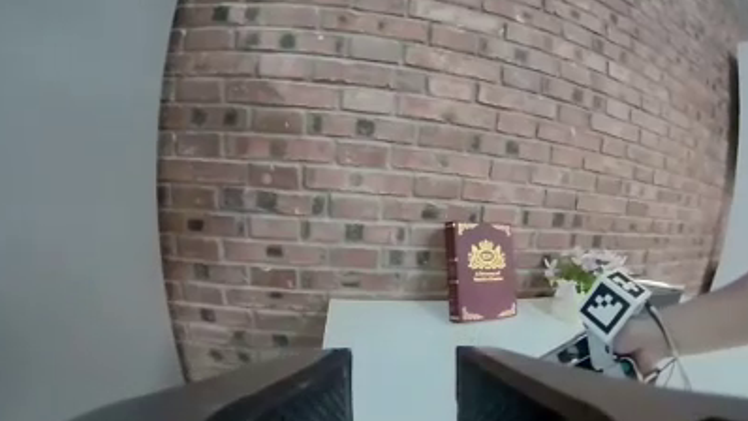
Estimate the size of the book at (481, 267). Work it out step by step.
True size ≈ 21.4 cm
Opposite edges: (481, 224), (481, 320)
Size in the image = 320 − 224 = 96 px
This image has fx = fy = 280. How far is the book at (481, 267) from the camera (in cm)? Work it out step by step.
Depth = focal length × true size ÷ size in the image = 280 × 21.4 ÷ 96 = 62.4 cm
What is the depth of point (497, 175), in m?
0.674
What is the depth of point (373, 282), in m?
0.659
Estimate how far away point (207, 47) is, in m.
0.505
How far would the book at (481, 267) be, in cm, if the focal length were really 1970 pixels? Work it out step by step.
Depth = focal length × true size ÷ size in the image = 1970 × 21.4 ÷ 96 = 439.1 cm
